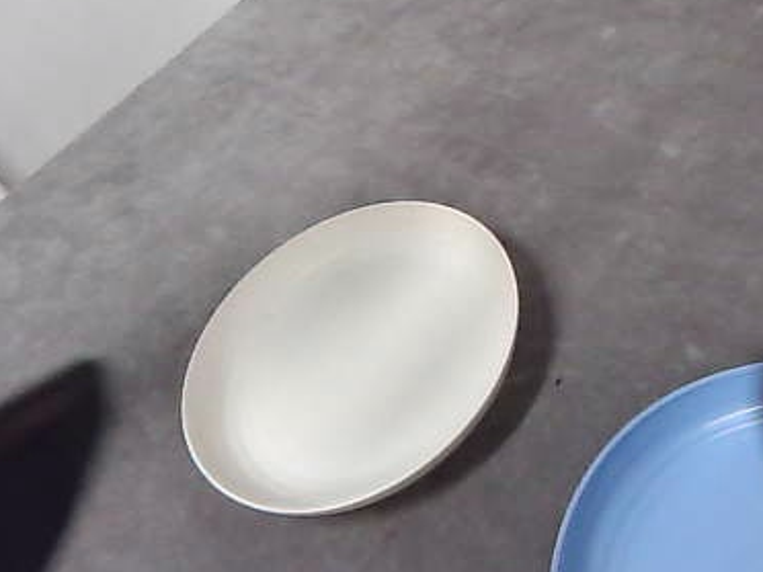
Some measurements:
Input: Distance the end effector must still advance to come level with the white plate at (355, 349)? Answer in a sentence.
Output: Measured along the approach axis, the fingertips are short of the white plate at (355, 349) by 13.8 inches.
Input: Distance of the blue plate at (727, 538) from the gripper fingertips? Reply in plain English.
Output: Distance from the fingertips to the blue plate at (727, 538): 12.1 inches.
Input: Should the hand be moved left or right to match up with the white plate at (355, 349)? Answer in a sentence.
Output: With the gripper as reference, the white plate at (355, 349) sits to the left.
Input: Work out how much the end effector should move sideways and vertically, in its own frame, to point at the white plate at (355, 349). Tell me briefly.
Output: Move 1.8 inches left and 8.7 inches down.
